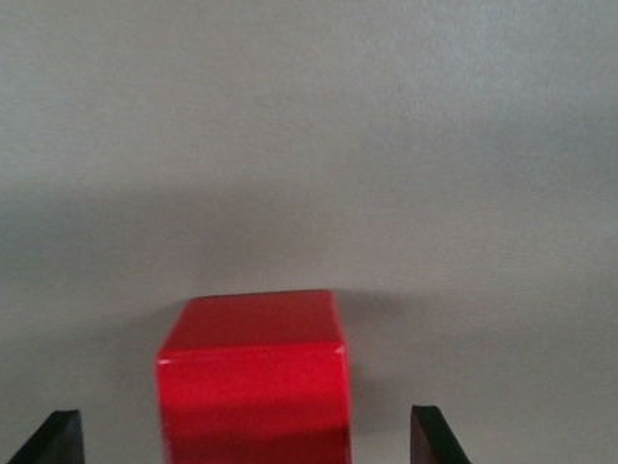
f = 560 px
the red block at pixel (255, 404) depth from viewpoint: 0.143 m
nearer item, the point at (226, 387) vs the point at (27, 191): the point at (226, 387)
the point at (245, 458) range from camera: 0.146 m
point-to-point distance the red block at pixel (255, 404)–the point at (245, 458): 0.015 m
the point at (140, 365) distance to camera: 0.185 m
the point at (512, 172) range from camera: 0.180 m
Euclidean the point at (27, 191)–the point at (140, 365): 0.068 m
